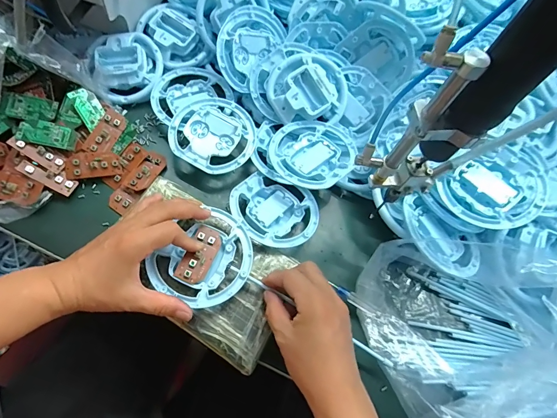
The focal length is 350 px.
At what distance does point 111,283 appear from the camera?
29.0 cm

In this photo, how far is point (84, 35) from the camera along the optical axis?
1.598ft

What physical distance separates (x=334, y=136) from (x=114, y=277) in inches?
12.06

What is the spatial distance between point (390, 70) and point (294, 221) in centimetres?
24.9

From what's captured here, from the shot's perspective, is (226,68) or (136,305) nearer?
(136,305)

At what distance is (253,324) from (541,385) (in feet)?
0.954

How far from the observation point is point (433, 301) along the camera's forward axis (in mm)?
419

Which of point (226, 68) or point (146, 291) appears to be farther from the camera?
point (226, 68)

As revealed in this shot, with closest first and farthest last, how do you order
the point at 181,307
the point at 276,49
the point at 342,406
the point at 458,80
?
the point at 458,80
the point at 342,406
the point at 181,307
the point at 276,49

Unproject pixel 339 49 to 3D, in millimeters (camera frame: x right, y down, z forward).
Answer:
(82, -217, 479)

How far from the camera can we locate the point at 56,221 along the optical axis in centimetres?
38.0

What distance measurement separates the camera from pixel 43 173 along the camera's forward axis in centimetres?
37.5

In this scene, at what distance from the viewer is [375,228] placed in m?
0.465

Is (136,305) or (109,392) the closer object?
(136,305)

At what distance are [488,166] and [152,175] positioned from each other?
38.8cm

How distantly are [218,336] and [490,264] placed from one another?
30.9 cm

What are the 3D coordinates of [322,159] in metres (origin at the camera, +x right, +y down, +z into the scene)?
(0.052, -0.060, 0.430)

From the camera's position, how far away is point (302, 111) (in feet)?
1.473

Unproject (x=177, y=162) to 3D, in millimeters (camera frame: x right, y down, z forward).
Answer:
(-135, -62, 453)

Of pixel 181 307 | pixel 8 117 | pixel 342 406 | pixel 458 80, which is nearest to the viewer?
pixel 458 80

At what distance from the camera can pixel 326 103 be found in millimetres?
445

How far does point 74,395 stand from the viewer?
0.369 metres

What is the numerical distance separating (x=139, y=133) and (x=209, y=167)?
0.111 meters
